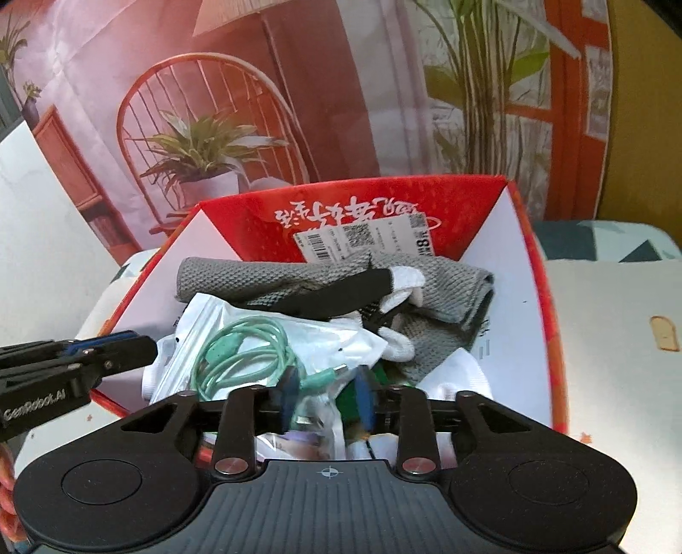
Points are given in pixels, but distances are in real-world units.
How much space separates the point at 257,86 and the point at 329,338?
1.451 ft

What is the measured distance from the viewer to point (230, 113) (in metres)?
0.46

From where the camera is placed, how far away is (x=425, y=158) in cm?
45.5

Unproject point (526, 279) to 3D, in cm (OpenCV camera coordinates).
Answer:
(11.7, -1.0, 16.0)

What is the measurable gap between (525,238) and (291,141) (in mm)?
426

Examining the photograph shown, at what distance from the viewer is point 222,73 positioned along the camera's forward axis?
0.40 meters

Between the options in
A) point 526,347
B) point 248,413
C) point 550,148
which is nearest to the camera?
point 248,413

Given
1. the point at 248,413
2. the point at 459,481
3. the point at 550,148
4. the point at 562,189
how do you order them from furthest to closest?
1. the point at 562,189
2. the point at 550,148
3. the point at 248,413
4. the point at 459,481

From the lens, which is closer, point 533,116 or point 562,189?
point 533,116

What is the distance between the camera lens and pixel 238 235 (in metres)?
0.34

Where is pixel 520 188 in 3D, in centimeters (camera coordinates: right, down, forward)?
(31.9, -17.6, 43.2)

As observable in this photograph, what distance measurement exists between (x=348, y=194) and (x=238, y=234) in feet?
0.46

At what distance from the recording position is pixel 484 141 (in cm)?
39.9

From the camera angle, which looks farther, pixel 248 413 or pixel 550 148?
pixel 550 148

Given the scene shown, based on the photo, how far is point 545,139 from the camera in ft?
1.16

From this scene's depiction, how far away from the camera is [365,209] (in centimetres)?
27.3

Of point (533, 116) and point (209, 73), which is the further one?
point (209, 73)

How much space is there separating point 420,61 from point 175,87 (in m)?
0.41

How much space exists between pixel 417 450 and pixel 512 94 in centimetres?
48.2

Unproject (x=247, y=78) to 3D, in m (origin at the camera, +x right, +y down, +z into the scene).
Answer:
(-0.122, -0.342, 0.407)

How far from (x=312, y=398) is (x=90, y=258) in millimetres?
1186

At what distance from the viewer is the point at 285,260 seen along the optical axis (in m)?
0.35

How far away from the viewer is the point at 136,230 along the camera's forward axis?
0.74 metres
